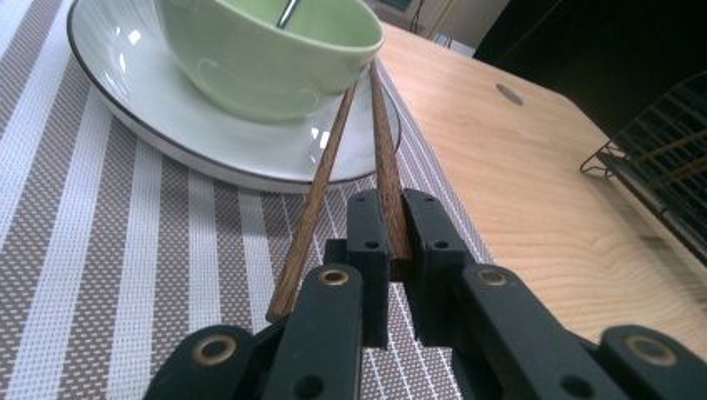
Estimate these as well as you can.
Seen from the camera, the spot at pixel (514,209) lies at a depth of 301 mm.
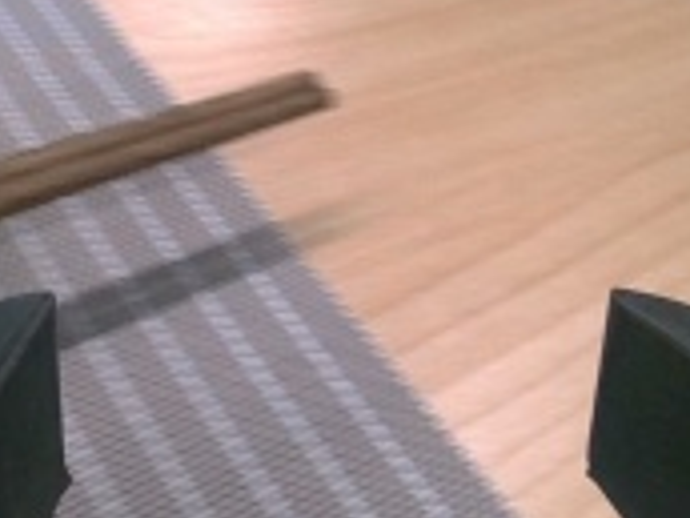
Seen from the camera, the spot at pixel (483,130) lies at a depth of 233 mm.
